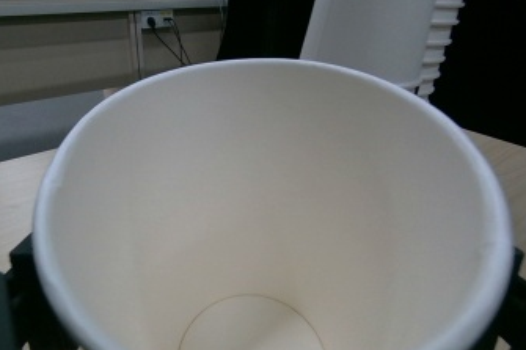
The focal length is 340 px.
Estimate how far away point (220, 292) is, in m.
0.140
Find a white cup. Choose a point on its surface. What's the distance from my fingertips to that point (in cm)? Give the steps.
Where the fingertips would meet: pixel (245, 200), depth ~ 11.4 cm
White cup: pixel (273, 226), depth ~ 12.9 cm
Forward = object depth - fingertip depth = 12.9 - 11.4 = 1.5 cm
Right of the fingertips ~ 1.2 cm
Down from the fingertips ~ 1.1 cm
Straight-line distance = sqrt(forward**2 + right**2 + down**2) = sqrt(1.5**2 + 1.2**2 + 1.1**2) = 2.2 cm
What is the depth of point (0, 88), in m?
1.466
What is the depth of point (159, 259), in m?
0.105
